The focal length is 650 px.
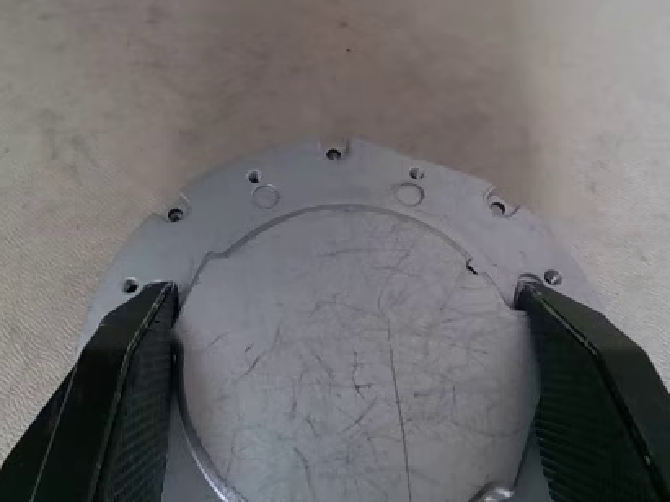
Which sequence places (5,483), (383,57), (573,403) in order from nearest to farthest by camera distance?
(5,483) → (573,403) → (383,57)

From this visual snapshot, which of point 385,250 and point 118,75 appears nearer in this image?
point 385,250

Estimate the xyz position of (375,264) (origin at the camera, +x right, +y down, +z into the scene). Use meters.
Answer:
(0.006, 0.002, 0.104)

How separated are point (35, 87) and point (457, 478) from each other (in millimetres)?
129

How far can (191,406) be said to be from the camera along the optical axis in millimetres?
95

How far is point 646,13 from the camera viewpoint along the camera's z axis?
0.184 m

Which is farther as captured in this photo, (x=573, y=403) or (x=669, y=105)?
(x=669, y=105)

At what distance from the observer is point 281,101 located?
6.21 inches

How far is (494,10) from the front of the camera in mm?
179

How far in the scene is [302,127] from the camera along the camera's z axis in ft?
0.509

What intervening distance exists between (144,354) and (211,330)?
0.051ft

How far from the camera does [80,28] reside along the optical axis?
0.520ft

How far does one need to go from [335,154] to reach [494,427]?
2.05 inches

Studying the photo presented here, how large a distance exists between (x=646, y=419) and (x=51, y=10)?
6.30 inches

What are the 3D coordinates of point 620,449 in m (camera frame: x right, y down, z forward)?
(0.032, 0.022, 0.076)

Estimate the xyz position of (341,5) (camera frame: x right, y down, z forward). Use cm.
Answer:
(0.2, -6.7, 17.4)

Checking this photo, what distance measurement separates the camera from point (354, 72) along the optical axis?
16.4 cm

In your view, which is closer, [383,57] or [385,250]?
[385,250]

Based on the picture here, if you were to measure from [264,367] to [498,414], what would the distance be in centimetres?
3.5

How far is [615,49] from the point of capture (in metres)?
0.177

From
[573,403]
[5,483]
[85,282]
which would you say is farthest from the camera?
[85,282]

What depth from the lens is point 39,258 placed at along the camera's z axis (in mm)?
134

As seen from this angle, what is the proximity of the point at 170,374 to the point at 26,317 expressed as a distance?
0.051m
